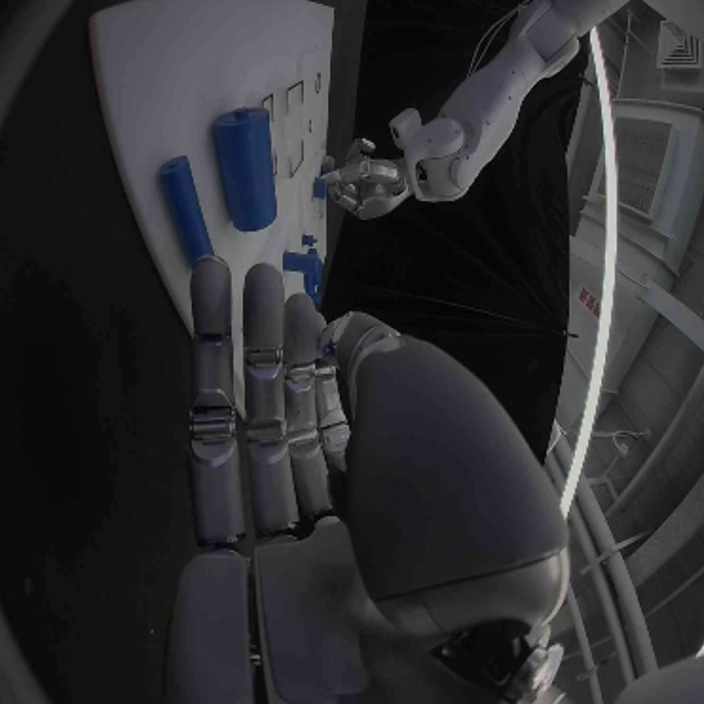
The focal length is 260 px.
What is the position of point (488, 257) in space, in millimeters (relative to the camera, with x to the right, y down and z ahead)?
(564, -326, 950)

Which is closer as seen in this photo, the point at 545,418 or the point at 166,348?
the point at 166,348

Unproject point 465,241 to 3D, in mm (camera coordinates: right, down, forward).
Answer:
(452, -363, 937)

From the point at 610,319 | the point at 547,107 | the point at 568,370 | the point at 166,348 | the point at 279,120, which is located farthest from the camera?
the point at 568,370

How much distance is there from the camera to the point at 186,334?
140 millimetres

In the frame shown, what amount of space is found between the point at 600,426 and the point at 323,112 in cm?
303.9

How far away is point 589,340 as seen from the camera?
1.904 meters

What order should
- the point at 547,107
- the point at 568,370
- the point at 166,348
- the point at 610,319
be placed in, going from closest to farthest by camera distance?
the point at 166,348
the point at 547,107
the point at 610,319
the point at 568,370

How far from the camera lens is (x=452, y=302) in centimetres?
98.4

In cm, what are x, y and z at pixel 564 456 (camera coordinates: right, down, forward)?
(172.6, 68.4, 156.6)

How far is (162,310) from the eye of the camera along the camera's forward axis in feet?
0.373

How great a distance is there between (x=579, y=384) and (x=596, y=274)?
99.3cm

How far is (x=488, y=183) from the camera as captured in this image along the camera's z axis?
91.2 centimetres

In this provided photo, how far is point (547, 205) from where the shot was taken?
98.0 centimetres

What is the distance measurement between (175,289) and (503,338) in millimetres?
1158

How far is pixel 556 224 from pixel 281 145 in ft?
4.698

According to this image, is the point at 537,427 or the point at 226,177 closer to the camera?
the point at 226,177

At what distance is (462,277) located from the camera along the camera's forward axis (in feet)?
3.169

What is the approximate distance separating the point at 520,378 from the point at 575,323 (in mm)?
1986

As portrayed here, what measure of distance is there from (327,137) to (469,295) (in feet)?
2.616

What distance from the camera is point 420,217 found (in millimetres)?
922

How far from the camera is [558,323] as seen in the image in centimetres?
100.1
